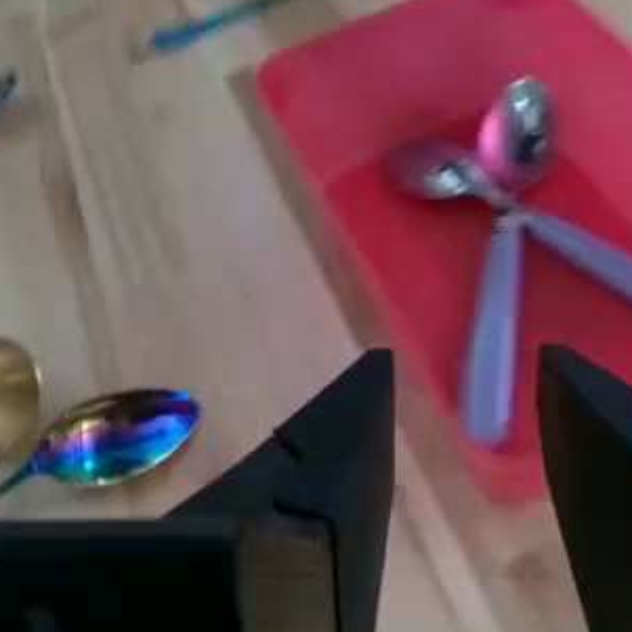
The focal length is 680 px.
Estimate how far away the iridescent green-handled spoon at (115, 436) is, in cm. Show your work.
True size ≈ 6.9 cm
Edges: (16, 470), (199, 409)
Size in pixels = √((199 - 16)² + (470 - 409)²) = 193 px
Depth = focal length · true size / size in pixels = 680 · 6.9 / 193 = 24.3 cm
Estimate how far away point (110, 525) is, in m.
0.035
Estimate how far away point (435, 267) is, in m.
0.278
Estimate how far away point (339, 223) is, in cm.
28.6
